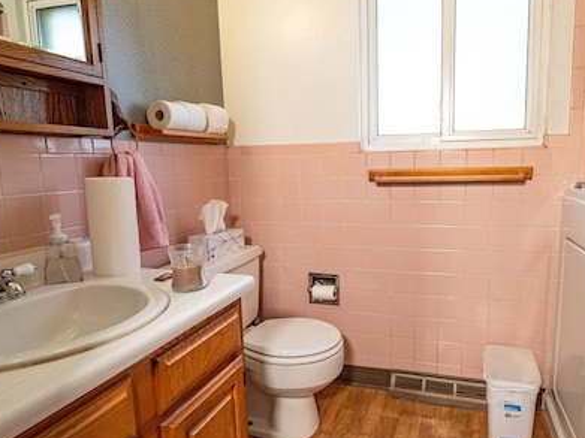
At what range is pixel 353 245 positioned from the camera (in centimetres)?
185

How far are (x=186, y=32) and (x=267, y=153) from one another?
2.03ft

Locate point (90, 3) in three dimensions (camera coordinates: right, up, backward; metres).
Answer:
(-0.59, 0.65, -1.29)

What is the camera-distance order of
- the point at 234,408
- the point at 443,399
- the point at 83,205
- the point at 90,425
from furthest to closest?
the point at 443,399 → the point at 83,205 → the point at 234,408 → the point at 90,425

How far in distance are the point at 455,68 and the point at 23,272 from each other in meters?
1.72

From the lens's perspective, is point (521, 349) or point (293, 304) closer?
point (521, 349)

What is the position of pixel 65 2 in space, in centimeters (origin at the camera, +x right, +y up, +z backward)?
(-63, 62, -123)

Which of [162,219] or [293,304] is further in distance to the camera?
[293,304]

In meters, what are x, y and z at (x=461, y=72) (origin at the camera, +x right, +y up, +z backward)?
(0.78, 0.67, -1.63)

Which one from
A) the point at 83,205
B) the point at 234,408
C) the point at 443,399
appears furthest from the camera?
the point at 443,399

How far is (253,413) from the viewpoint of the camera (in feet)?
5.55

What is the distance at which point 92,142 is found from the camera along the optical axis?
54.2 inches

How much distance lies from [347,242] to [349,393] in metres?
0.76

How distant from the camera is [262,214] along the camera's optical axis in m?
2.02

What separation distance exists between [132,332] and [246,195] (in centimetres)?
126

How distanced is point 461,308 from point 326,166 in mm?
925

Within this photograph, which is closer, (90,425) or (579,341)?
(90,425)

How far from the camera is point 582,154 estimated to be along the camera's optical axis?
4.53ft

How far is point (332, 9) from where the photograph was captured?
173cm

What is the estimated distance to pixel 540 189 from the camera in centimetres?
146

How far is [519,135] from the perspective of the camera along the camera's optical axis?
60.2 inches

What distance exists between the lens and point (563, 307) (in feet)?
4.50

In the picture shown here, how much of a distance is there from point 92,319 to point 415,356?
136cm
